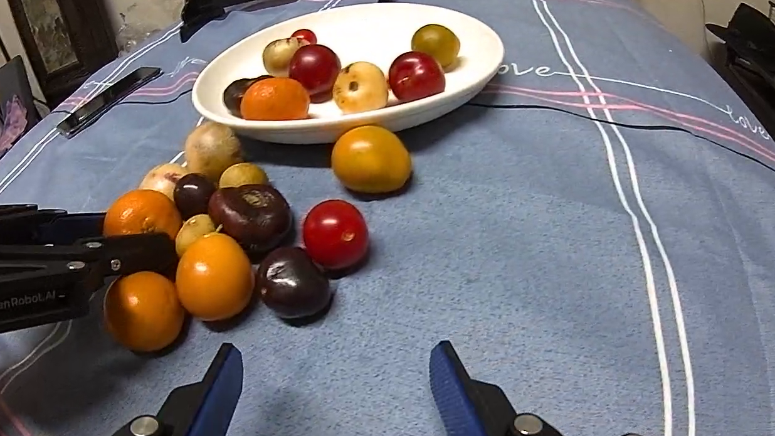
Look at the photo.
> Find the true width of the small dark purple fruit at pixel (296, 288). (in centimetres) Just the number.
3.2
> From this vantage point, how far off is the big orange at pixel (143, 313) in centimetres? Just the number.
14.9
> How far is the small dark purple fruit at pixel (296, 288) from where the picture was taken in centimetres? Just the number.
15.1
